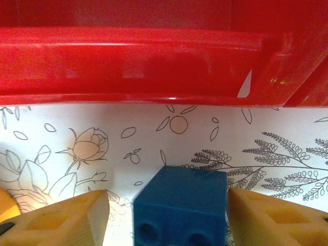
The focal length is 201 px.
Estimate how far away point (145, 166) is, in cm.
10.4
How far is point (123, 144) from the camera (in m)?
0.102
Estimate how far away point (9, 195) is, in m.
0.103
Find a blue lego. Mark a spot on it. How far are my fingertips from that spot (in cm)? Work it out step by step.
Where the fingertips would meet: pixel (168, 199), depth ≈ 9.3 cm
Blue lego: pixel (182, 205), depth ≈ 7.0 cm
Forward = object depth − fingertip depth = 7.0 − 9.3 = -2.3 cm
Right of the fingertips ≈ 0.5 cm
Down from the fingertips ≈ -0.6 cm
Total distance = √(forward² + right² + down²) = √((-2.3)² + 0.5² + (-0.6)²) = 2.4 cm
